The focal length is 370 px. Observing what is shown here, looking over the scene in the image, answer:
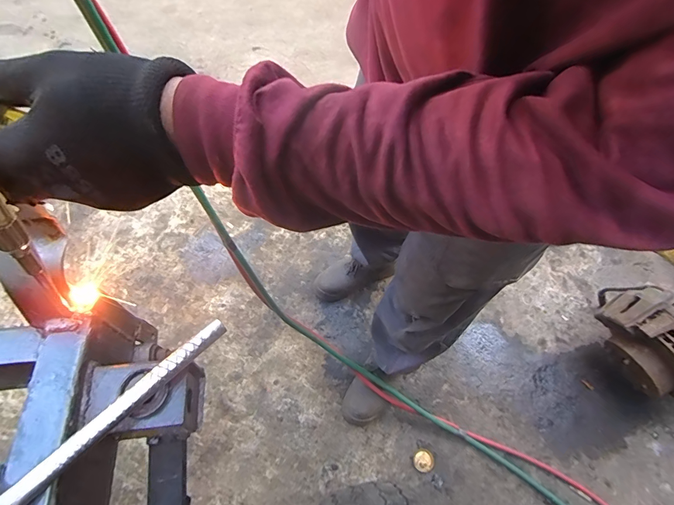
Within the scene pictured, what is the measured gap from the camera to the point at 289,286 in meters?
1.22

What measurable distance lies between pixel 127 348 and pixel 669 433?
4.504ft

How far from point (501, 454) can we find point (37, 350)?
1.07 metres

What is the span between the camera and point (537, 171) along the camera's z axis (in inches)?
7.34

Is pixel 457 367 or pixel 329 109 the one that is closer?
pixel 329 109

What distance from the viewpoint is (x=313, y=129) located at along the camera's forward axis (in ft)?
0.69

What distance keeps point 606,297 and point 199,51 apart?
2.00m

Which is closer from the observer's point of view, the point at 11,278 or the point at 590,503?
the point at 11,278

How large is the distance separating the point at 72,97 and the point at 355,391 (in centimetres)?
94.3

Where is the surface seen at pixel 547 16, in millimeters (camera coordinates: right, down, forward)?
(124, -140, 220)

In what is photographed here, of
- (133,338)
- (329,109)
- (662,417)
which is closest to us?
(329,109)

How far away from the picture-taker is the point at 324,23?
1979mm

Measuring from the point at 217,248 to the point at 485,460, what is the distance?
1.03m

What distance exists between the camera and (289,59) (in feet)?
6.01

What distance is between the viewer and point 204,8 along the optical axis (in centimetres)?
200.9

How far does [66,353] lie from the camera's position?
1.414 ft

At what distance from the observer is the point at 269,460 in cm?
97.4

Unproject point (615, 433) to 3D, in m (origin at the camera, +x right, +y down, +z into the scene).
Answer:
(0.778, 0.507, 1.041)

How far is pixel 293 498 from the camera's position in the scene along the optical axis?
0.93 m

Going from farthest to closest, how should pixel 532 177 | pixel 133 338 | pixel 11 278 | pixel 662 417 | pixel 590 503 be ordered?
pixel 662 417 > pixel 590 503 > pixel 133 338 > pixel 11 278 > pixel 532 177

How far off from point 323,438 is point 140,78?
3.288 ft

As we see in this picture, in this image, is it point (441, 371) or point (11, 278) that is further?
point (441, 371)

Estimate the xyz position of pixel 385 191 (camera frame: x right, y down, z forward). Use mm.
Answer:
(28, -35, 212)
